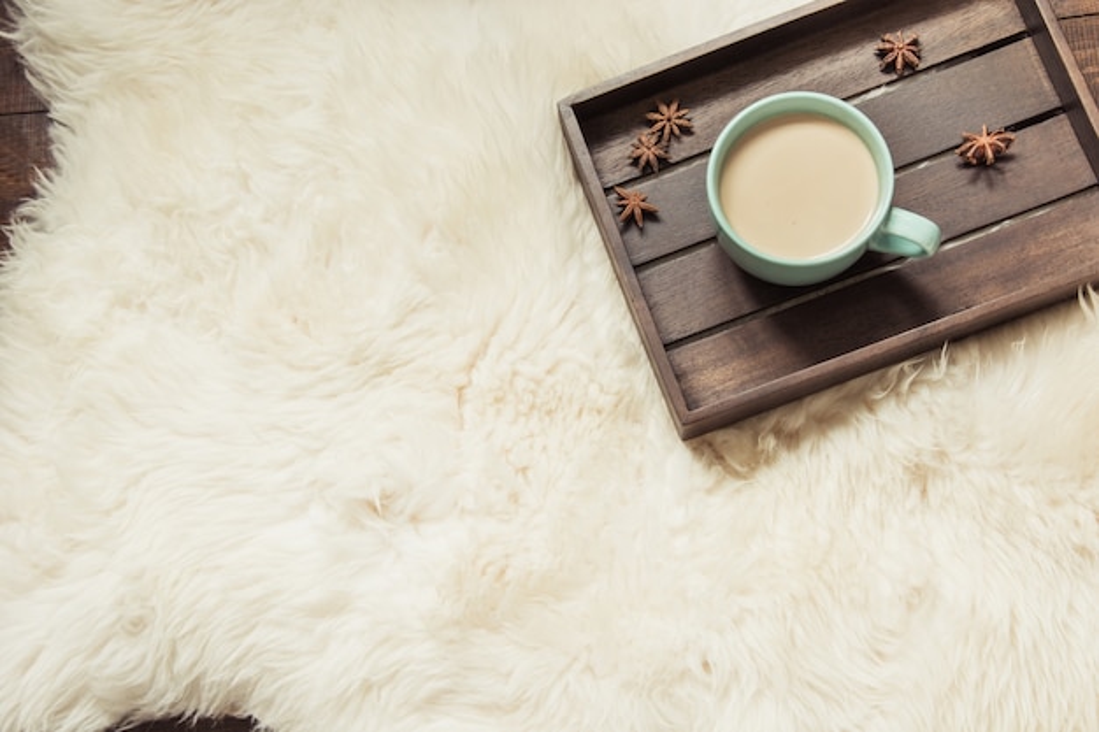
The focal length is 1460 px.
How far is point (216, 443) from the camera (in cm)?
86.7
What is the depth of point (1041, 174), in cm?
84.2
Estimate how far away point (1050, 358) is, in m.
0.854
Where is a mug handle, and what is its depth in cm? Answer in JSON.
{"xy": [906, 236], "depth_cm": 78.8}
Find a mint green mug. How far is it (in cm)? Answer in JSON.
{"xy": [808, 190], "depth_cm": 80.9}
